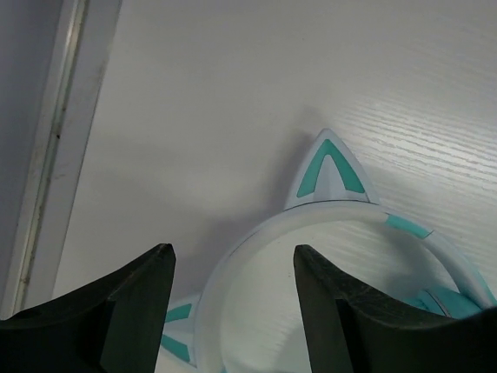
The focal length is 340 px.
Were the cat ear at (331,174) and the ear cup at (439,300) swapped, would the camera then see the ear cup to the right or left of the cat ear? left
In the camera image, which way should you not move to go from the ear cup toward the cat ear, left or right? right
